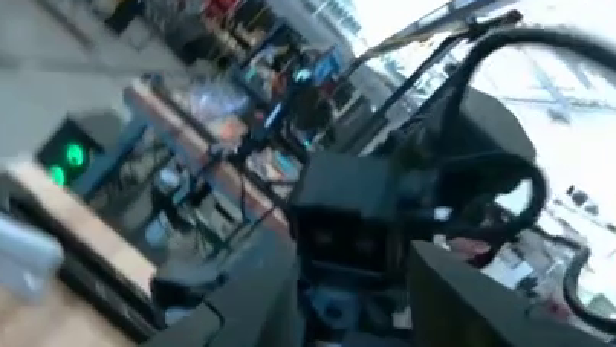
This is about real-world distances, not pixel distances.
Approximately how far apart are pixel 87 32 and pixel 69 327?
481.9 cm

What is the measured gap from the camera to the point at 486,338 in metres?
0.067

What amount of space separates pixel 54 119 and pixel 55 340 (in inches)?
114.28

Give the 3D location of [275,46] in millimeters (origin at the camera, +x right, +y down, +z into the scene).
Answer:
(-198, -785, 3084)

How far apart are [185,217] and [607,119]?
299.1cm

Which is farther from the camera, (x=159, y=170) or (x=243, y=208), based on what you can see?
(x=159, y=170)

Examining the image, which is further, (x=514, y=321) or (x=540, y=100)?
(x=540, y=100)

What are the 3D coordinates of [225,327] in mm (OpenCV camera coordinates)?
(-11, 21, 66)

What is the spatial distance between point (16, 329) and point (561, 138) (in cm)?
396.2

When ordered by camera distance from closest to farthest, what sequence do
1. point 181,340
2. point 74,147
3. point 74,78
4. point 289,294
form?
point 181,340 < point 289,294 < point 74,147 < point 74,78

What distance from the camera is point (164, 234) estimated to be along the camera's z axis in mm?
2344

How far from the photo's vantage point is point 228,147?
172.5cm

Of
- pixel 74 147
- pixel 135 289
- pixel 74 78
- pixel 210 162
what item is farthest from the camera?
pixel 74 78

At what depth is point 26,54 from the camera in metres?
3.491

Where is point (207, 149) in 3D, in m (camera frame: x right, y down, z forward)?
(-0.324, -0.078, 1.601)

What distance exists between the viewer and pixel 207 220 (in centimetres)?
274.5

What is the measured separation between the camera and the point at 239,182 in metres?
1.605

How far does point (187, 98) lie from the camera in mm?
1876

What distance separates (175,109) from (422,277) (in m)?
1.695

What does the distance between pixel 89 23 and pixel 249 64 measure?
2913 mm

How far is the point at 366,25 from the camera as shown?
180.80 inches

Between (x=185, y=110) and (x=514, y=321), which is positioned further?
(x=185, y=110)

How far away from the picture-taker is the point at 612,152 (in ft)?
11.578
